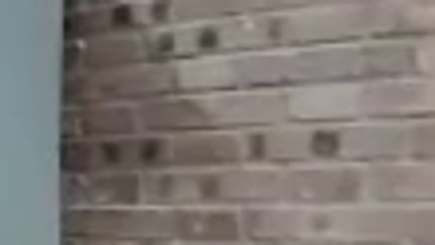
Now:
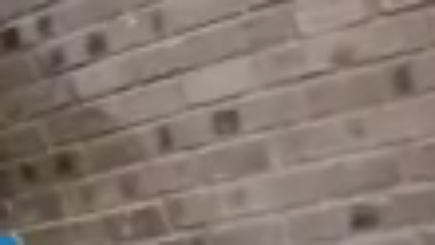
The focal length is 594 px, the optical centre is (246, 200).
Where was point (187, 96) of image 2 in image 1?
[290, 110]
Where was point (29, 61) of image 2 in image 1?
[137, 41]
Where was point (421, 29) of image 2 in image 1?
out of view
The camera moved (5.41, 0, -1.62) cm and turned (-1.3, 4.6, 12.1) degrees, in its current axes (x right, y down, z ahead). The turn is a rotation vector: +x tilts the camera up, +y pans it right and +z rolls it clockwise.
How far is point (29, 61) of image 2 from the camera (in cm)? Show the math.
Match in image 1: (137, 41)
Lens distortion: too large to triangulate
Depth by eye ≈ 96.9 cm
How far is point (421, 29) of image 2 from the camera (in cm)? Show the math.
Match in image 1: out of view, so can't triangulate
Depth by eye ≈ 78.1 cm
